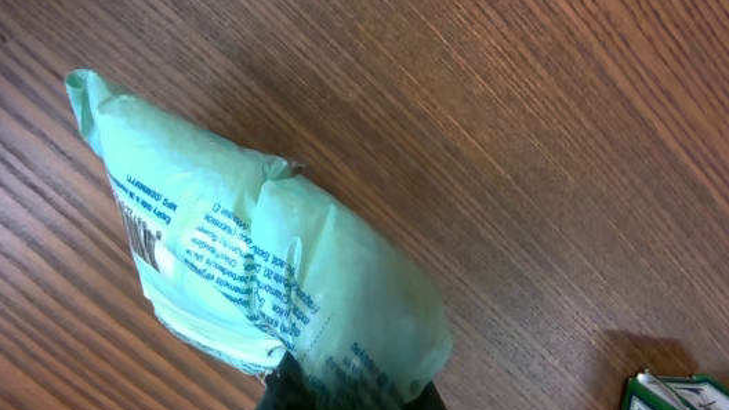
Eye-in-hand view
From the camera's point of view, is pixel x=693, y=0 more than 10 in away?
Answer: no
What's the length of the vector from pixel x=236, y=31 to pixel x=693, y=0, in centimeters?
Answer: 14.7
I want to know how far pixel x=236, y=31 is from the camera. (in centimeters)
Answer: 13.6
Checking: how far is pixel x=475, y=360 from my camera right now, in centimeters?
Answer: 16.9
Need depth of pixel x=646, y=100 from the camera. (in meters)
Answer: 0.152
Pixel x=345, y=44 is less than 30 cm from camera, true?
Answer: yes
